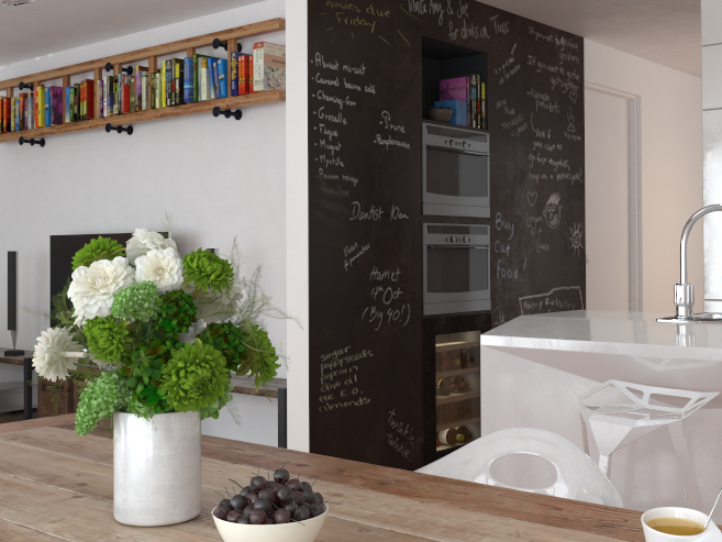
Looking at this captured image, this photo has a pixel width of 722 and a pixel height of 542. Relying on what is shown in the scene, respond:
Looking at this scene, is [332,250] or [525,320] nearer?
[525,320]

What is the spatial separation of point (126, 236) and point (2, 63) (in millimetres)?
2112

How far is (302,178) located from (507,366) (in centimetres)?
155

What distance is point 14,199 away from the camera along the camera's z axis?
6.99 m

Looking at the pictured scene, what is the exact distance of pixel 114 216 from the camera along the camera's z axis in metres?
6.19

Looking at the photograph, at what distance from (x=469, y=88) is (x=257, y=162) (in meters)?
1.22

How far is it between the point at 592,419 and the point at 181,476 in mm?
1443

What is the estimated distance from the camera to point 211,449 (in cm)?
206

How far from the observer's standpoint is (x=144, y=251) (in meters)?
1.53

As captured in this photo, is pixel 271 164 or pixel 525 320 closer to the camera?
pixel 525 320

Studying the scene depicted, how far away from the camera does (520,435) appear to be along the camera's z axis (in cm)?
236

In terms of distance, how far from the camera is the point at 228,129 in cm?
546

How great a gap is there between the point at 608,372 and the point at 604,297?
369cm

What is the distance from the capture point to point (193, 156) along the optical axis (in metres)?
5.66

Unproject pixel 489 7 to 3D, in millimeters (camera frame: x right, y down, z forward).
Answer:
(708, -1453, 5298)

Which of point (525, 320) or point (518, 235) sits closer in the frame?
point (525, 320)

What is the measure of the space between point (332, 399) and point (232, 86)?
1.83 m

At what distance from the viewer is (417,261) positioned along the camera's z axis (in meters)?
4.84

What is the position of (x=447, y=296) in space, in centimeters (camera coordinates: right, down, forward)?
(45, 13, 501)

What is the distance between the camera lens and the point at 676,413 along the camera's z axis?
264 centimetres

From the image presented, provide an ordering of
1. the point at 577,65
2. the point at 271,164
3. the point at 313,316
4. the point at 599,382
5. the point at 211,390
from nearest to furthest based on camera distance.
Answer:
the point at 211,390 → the point at 599,382 → the point at 313,316 → the point at 271,164 → the point at 577,65

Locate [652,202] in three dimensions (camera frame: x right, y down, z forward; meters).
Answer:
(2.07, -0.48, 6.84)

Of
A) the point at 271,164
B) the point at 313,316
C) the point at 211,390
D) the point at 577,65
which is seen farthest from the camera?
the point at 577,65
